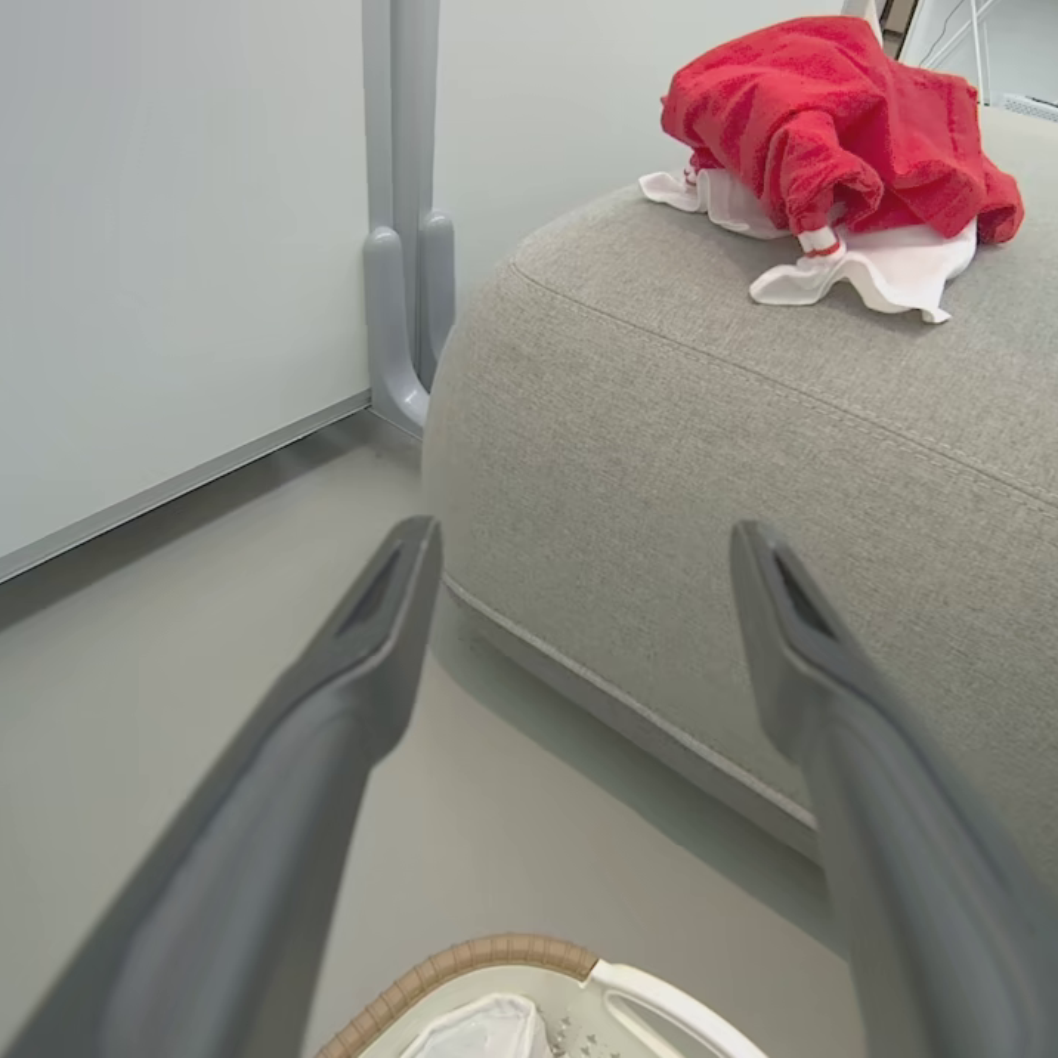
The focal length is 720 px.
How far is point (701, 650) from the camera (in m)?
0.376
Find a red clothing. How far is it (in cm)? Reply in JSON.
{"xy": [831, 124], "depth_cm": 31.6}
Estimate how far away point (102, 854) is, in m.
0.426
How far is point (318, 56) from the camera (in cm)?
52.0
